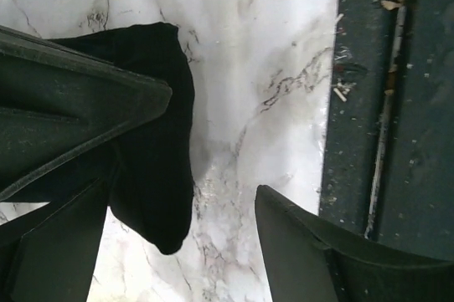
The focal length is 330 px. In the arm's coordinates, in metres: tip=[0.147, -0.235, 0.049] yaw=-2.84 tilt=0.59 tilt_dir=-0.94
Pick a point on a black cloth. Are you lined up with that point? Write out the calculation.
Black cloth: pixel (144, 164)
Going straight down, the gripper lands at: (174, 193)
Error right in the picture: about -0.012 m
Error up in the picture: about 0.014 m
Picture right, in the arm's axes = (cos(yaw), sin(yaw)) = (cos(-2.84), sin(-2.84)) = (-0.955, -0.297)
Picture up, in the arm's axes = (-sin(yaw), cos(yaw)) = (0.297, -0.955)
Move = error right * picture right + error up * picture up = -0.012 * (-0.955, -0.297) + 0.014 * (0.297, -0.955) = (0.016, -0.010) m
New position = tip + move = (0.147, -0.235) + (0.016, -0.010) = (0.163, -0.245) m
Length of the move = sqrt(0.016^2 + (-0.010)^2) = 0.019 m
Lined up (within 0.02 m)? 0.019 < 0.02, so yes
